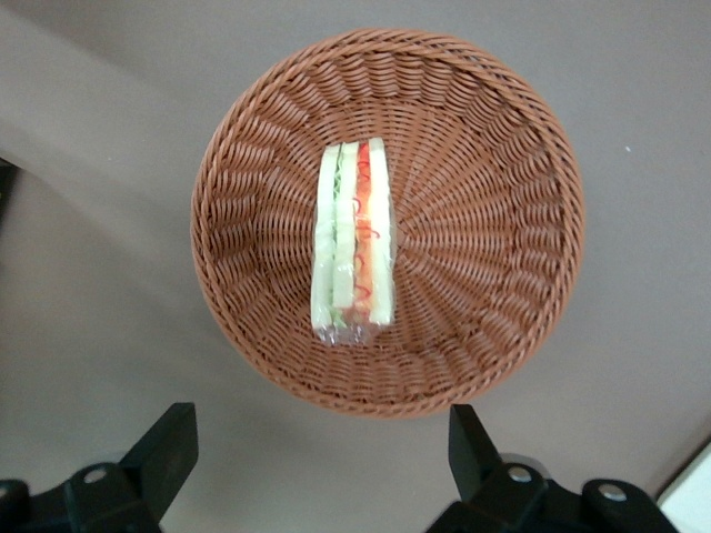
1. Estimate how far from the lens the spot at pixel (364, 425) is. In millimetres, please.
roughly 421 millimeters
2. Estimate how far from the lens the spot at pixel (581, 379) is. In millimetres, please.
roughly 404 millimeters
3. Estimate how far from the lens the spot at pixel (213, 411) is. In millimetres, please.
roughly 421 millimeters
4. Estimate how far from the lens the spot at pixel (436, 312) is. In millimetres, please.
roughly 375 millimeters
5. Estimate how far from the lens the spot at pixel (463, 282) is. In millimetres, please.
roughly 366 millimeters
6. Estimate how far from the lens the spot at pixel (77, 394) is. In millimetres, please.
roughly 419 millimeters
7. Based on this photo, what's the distance between the spot at pixel (581, 379) and the spot at pixel (364, 425)? In millimetres, please.
roughly 211 millimeters
